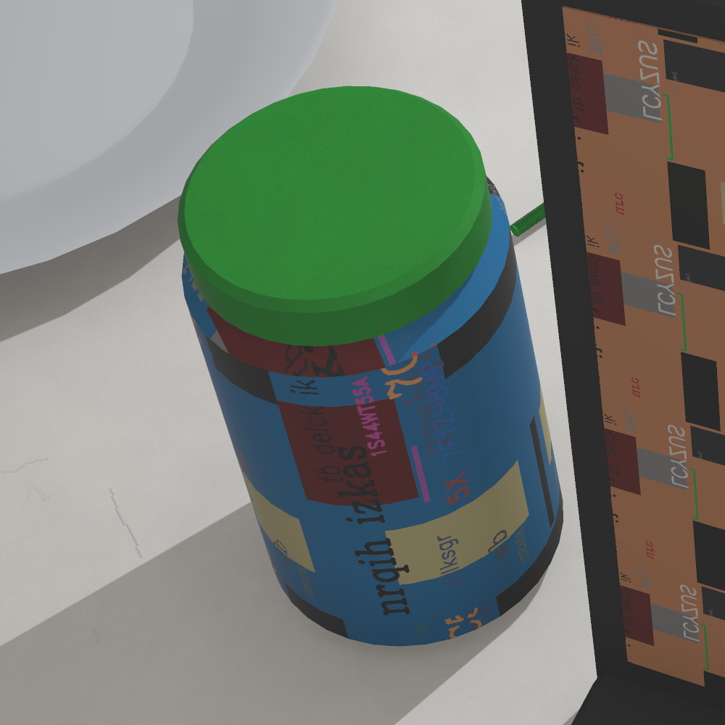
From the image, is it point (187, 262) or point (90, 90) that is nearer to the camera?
point (187, 262)

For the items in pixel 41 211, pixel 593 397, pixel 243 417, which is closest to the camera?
pixel 593 397

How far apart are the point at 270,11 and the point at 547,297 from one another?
0.139 metres

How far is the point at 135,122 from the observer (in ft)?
2.782

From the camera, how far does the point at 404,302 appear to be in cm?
61.9

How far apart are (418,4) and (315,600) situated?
235 mm

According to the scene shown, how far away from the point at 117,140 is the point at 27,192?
0.103 feet

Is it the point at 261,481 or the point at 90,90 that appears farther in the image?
the point at 90,90

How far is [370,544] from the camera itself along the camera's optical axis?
0.673 m

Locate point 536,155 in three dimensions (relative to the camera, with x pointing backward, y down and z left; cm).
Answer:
(-81.6, -5.9, -5.0)

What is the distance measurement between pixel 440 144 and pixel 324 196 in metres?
0.029

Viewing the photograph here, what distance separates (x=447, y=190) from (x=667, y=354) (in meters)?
0.070

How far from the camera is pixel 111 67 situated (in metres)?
0.866

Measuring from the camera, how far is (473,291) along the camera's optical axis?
63.4 centimetres

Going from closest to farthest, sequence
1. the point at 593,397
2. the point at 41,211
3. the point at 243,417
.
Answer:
the point at 593,397 → the point at 243,417 → the point at 41,211

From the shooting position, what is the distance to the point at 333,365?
0.627 meters

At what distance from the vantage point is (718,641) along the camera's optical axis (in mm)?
650

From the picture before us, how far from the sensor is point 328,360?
627mm

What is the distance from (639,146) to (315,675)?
0.682 ft

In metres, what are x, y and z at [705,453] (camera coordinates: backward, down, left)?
(-0.607, 0.019, -0.073)

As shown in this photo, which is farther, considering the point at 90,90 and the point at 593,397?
the point at 90,90

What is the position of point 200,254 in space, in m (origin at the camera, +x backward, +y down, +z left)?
(-0.631, -0.024, 0.036)

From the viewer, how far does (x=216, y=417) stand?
77.2 centimetres
